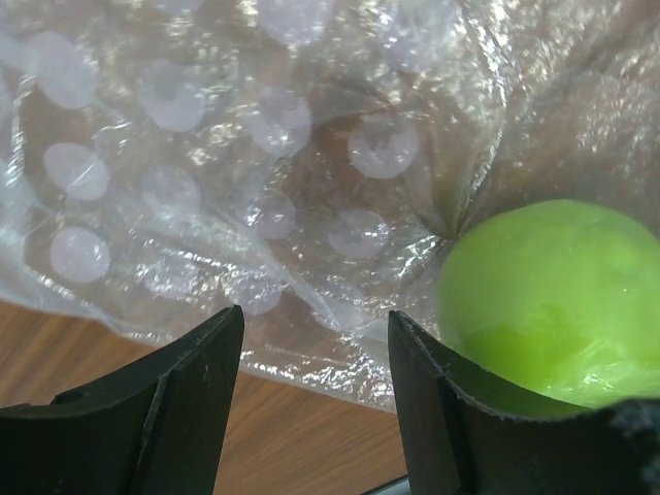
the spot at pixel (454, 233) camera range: 17 centimeters
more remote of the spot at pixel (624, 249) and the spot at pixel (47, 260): the spot at pixel (47, 260)
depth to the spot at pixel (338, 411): 24 centimeters
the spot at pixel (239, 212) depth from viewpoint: 18 centimeters
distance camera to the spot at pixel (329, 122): 15 centimeters
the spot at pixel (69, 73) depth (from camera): 15 centimeters
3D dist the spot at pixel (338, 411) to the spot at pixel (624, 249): 18 centimeters
